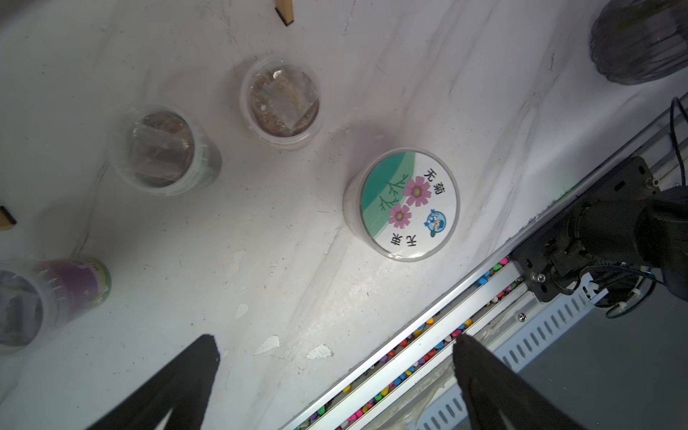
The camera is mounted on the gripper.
The small tubs near [280, 101] sits 180 mm from the gripper's fingertips.
In the photo, the seed container near [404, 205] is found to the right of the gripper.
Along the gripper's pointing direction, the seed container near [404, 205] lies ahead of the fingertips by 106 mm.
